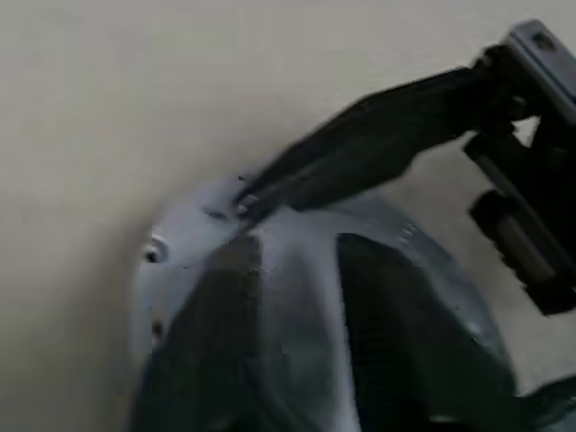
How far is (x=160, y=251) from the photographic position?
0.115 m

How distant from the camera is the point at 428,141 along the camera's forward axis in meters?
0.150

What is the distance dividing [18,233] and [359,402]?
4.22 inches

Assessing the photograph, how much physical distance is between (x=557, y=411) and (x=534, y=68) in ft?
0.261

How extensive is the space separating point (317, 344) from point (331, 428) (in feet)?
0.053

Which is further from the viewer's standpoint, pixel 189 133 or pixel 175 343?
pixel 189 133

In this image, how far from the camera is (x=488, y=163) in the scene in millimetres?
149

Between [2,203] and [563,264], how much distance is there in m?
0.151

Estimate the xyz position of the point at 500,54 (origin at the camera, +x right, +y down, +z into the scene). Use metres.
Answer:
(0.055, -0.042, 0.142)

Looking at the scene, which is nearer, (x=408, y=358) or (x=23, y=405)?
(x=408, y=358)

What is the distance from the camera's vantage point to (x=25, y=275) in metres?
0.136

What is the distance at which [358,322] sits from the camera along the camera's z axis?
0.273ft

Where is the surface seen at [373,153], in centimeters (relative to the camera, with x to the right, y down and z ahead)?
(2.2, -1.6, 14.0)

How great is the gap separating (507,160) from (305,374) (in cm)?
8.2

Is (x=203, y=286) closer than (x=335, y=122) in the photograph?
Yes

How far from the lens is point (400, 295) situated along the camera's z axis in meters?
0.079

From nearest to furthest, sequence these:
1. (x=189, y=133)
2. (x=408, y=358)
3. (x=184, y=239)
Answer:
(x=408, y=358) < (x=184, y=239) < (x=189, y=133)

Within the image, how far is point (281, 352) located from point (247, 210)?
35mm

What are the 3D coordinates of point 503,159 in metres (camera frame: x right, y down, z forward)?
(0.057, -0.015, 0.147)

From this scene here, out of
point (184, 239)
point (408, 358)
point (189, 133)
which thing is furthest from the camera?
point (189, 133)

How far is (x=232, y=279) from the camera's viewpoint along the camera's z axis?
8.2cm

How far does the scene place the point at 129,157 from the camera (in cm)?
17.1

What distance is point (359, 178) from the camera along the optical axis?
0.143 meters
